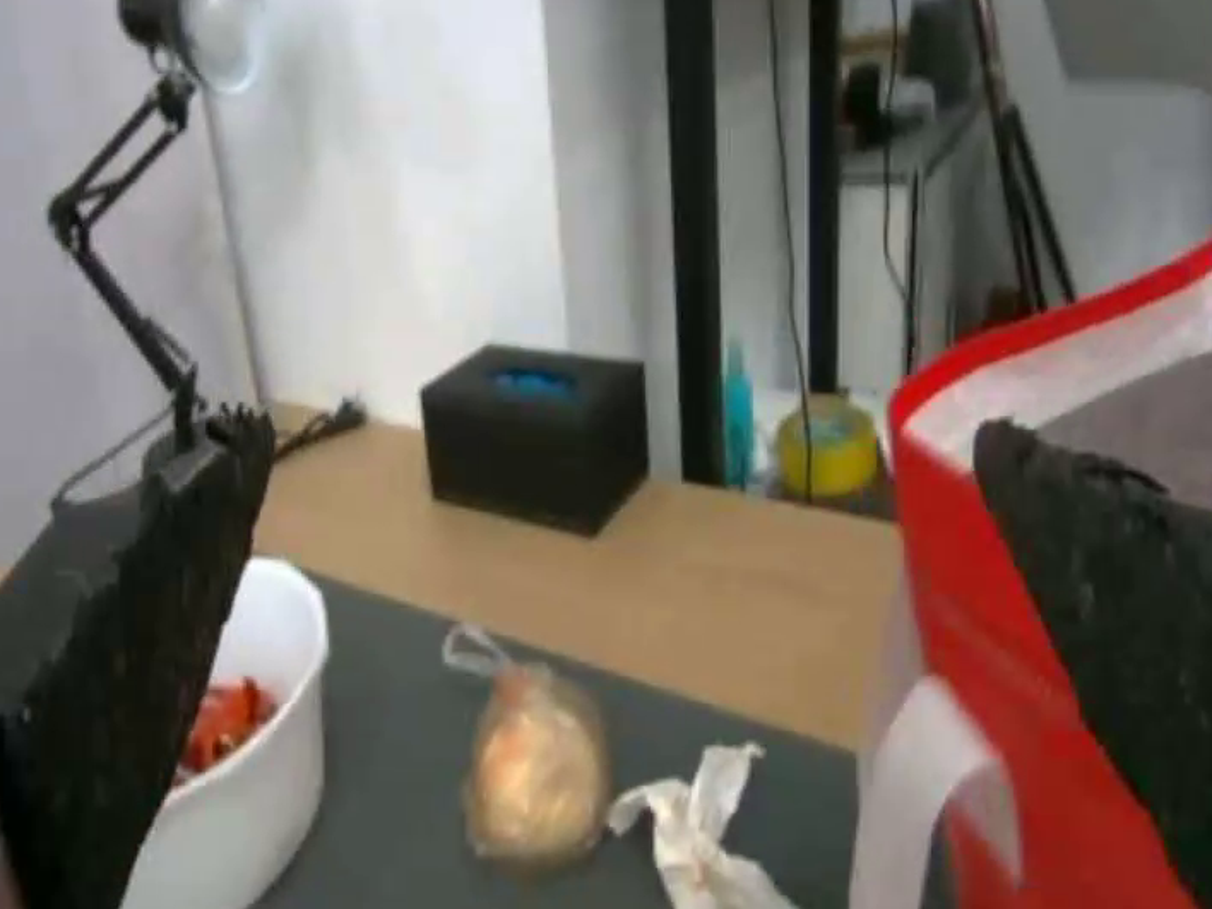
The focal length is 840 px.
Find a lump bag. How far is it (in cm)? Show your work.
Pixel: (529, 760)
Opposite edges: (472, 747), (605, 729)
Size in the image = sqrt((605 - 472)^2 + (747 - 729)^2) = 134 px
Real size ≈ 8.1 cm
Depth = focal length * real size / size in the image = 840 * 8.1 / 134 = 50.8 cm
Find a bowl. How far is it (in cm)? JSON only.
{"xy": [257, 754], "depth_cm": 46.1}
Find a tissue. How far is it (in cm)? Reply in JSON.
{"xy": [719, 858], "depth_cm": 45.1}
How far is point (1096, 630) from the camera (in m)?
0.098
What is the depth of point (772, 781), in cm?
52.7
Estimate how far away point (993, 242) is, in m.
2.632
